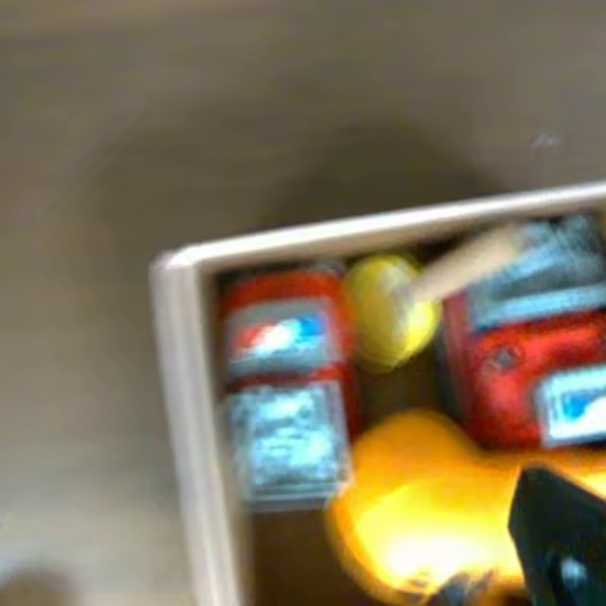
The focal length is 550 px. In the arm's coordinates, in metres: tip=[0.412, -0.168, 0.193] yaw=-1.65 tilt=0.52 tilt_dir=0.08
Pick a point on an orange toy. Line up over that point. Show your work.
Orange toy: at (418, 515)
Spot straight below the gripper: (283, 408)
Offset right in the picture ≈ 0.050 m
Offset up in the picture ≈ -0.037 m
Picture right, in the arm's axes = (cos(yaw), sin(yaw)) = (cos(-1.65), sin(-1.65)) = (-0.079, -0.997)
Picture up, in the arm's axes = (-sin(yaw), cos(yaw)) = (0.997, -0.079)
Move = offset right × picture right + offset up × picture up = 0.050 × (-0.079, -0.997) + (-0.037) × (0.997, -0.079) = (-0.041, -0.047) m
Goal = tip + move = (0.412, -0.168) + (-0.041, -0.047) = (0.371, -0.215) m
Distance to move = √((-0.041)² + (-0.047)²) = 0.062 m
Lined up to begin with (within 0.02 m)? 0.062 ≥ 0.02, so no
